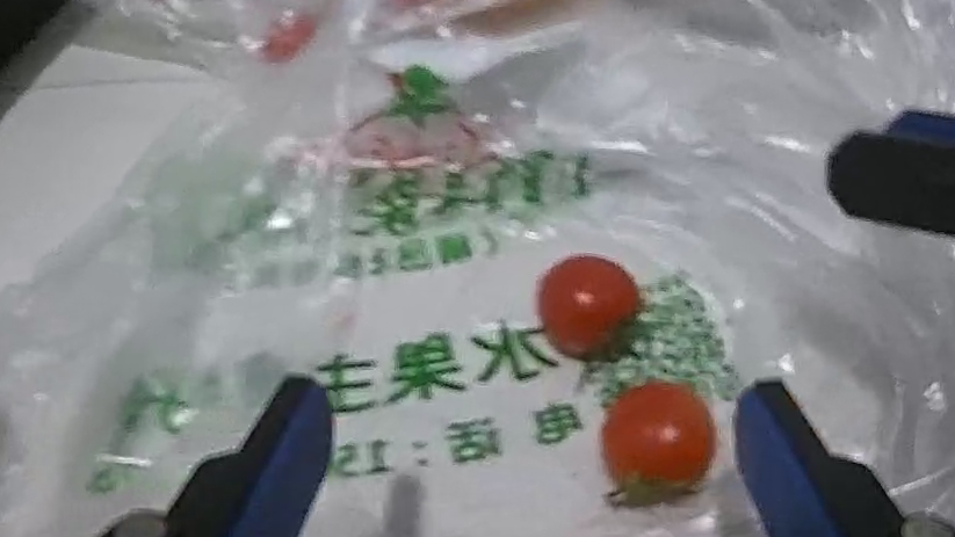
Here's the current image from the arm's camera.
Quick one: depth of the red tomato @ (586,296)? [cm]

18.7 cm.

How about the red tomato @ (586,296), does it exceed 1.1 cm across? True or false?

True.

